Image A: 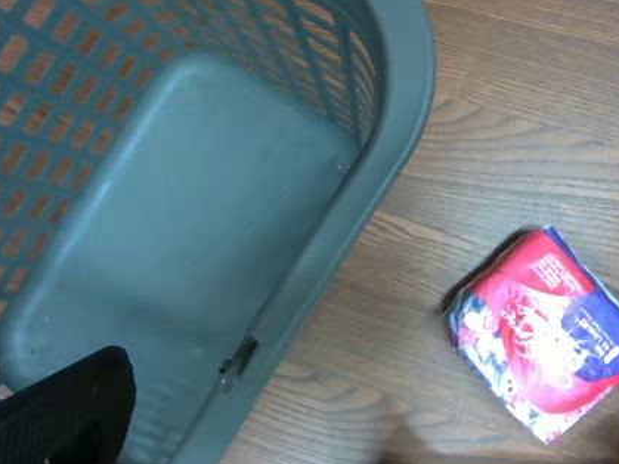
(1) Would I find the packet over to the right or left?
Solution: Right.
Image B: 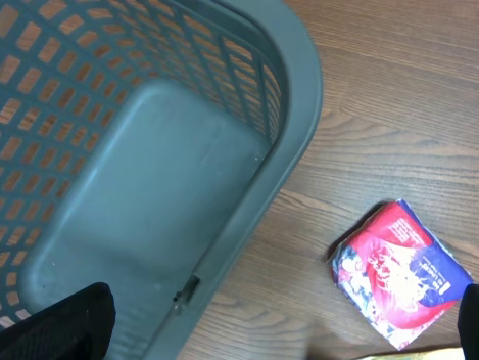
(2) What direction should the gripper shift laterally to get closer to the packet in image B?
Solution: Right.
